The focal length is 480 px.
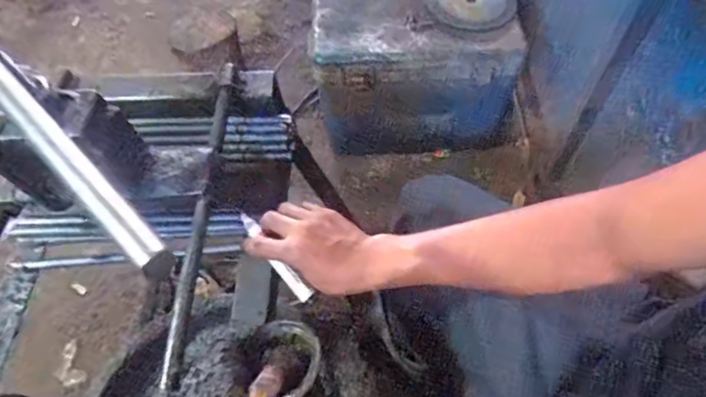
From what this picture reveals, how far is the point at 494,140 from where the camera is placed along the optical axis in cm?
127.2

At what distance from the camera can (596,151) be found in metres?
1.071

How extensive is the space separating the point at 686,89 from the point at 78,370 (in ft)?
4.229

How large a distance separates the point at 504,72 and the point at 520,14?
0.132 meters

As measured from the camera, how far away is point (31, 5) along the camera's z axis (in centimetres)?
181.9

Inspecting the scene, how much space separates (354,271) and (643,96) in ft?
1.945

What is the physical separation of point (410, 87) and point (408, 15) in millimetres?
168

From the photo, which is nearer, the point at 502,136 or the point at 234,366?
the point at 234,366

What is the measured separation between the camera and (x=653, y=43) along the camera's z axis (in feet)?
2.156

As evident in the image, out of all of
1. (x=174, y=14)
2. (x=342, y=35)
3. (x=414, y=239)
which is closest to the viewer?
(x=414, y=239)

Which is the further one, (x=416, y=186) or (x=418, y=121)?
(x=416, y=186)

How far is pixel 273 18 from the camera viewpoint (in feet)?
5.335

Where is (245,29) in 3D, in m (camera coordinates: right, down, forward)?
(-0.376, -0.597, 1.686)

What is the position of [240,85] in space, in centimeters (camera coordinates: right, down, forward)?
(-13.2, -13.5, 57.2)

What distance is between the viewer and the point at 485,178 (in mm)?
1381

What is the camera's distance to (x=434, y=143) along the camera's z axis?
132.7cm

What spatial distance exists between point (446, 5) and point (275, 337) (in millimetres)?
919

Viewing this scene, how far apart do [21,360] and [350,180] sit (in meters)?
0.874

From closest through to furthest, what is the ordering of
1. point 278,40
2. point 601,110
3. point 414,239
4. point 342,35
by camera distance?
point 414,239, point 601,110, point 342,35, point 278,40

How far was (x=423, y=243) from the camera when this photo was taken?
468 mm

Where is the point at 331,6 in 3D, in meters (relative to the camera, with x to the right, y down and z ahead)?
(-0.052, -0.464, 1.136)

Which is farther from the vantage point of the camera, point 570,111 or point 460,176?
point 460,176

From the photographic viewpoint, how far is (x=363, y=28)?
106.9 cm
